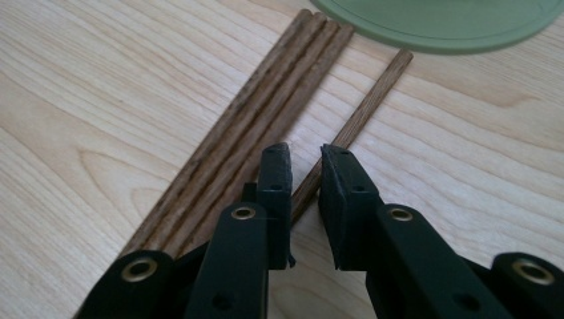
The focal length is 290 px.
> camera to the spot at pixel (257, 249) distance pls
0.060 meters
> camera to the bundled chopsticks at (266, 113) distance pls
0.123 meters
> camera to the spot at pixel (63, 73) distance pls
0.138 meters
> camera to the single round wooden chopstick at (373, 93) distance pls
0.131 meters
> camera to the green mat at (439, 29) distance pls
0.142 meters
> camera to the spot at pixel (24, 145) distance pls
0.124 meters
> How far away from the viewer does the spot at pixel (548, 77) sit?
0.135 meters
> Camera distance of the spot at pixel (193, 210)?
0.108 meters
